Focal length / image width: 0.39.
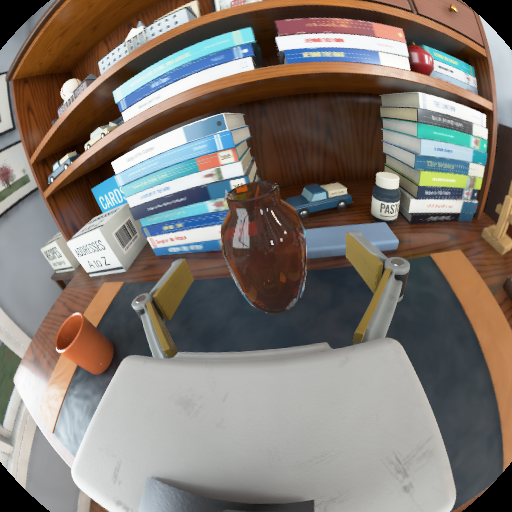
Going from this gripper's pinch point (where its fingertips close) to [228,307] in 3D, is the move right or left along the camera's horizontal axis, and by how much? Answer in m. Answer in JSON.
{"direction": "left", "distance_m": 0.044}

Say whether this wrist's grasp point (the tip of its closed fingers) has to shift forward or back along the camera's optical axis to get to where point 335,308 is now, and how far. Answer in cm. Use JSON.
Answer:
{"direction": "forward", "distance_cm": 4.0}

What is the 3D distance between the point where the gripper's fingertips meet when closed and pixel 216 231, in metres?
0.190

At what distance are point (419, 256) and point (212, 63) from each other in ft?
1.400

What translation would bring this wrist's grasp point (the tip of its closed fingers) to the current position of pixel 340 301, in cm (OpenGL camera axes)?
(9.3, -5.3, -4.5)

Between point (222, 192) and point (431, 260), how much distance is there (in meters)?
0.347

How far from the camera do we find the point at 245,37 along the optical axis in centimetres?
15.0

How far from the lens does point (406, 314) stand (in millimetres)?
176

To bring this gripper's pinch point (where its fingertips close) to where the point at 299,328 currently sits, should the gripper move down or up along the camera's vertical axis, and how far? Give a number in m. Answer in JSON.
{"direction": "down", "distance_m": 0.079}

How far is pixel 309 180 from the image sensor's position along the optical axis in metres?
0.541

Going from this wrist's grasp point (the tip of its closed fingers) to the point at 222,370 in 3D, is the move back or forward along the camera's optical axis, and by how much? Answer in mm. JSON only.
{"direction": "back", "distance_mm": 124}

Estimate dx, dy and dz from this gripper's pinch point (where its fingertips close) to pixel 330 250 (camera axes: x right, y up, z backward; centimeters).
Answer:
(10.2, 0.9, -10.5)

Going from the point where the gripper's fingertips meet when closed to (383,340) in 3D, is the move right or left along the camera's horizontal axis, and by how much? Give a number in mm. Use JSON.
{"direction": "right", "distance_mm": 28}

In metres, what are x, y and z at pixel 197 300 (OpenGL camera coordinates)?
(-0.084, -0.064, -0.270)

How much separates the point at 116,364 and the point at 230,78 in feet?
1.409

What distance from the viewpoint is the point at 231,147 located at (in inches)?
9.69

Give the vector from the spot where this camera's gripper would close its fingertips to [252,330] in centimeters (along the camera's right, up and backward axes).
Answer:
(-1.2, -8.4, -4.3)

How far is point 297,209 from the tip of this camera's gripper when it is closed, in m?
0.234

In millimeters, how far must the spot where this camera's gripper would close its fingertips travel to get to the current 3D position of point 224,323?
110

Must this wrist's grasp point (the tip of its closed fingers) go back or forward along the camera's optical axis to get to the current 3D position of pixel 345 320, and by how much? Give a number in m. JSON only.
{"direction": "forward", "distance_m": 0.024}
